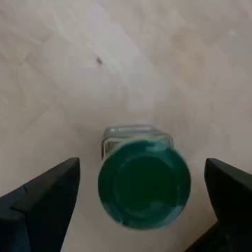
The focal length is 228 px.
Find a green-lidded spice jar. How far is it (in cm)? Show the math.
Location: (145, 183)
Opposite edges: (98, 177), (189, 177)
Span in the image = 189 - 98 = 91 px
Actual span ≈ 4.1 cm
Depth = focal length × actual span / span in the image = 228 × 4.1 / 91 = 10.3 cm
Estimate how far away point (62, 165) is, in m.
0.095
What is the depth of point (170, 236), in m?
0.220
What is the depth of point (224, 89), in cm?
21.3
